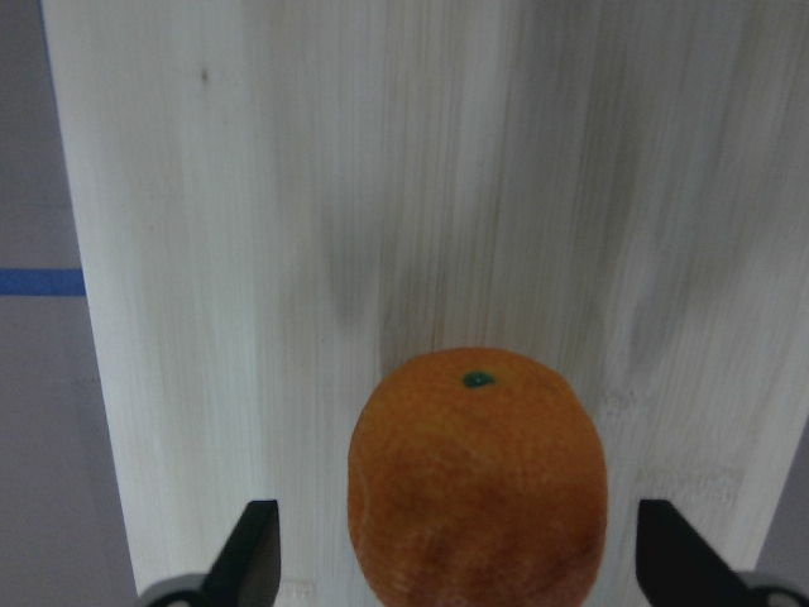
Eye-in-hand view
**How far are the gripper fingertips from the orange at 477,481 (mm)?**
Close to 33 millimeters.

